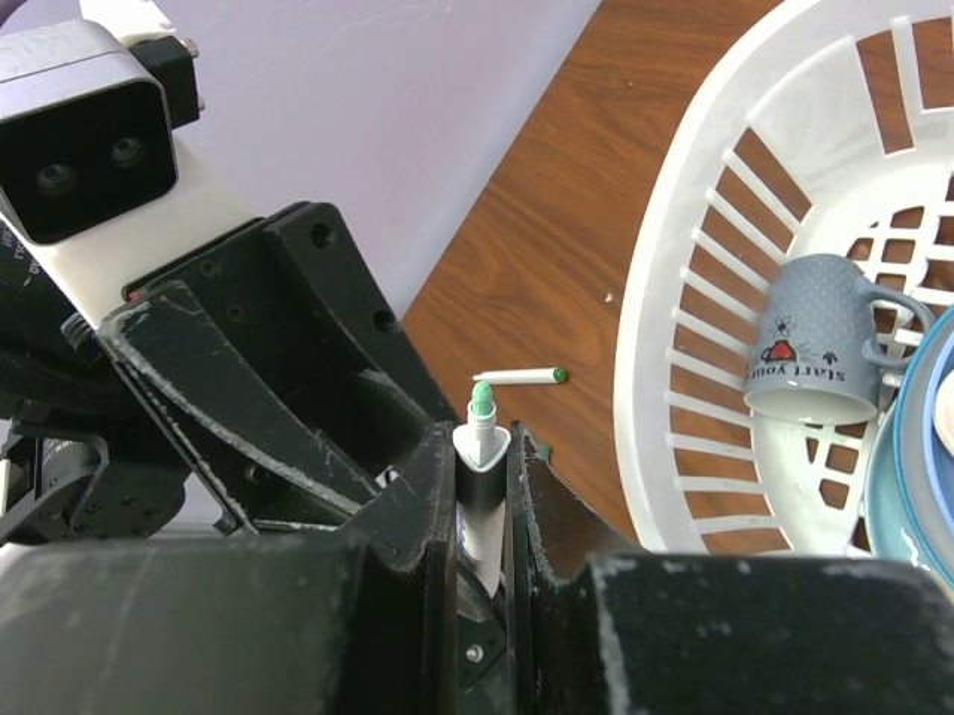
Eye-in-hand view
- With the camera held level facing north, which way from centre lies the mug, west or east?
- East
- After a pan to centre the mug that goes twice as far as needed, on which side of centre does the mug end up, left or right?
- Left
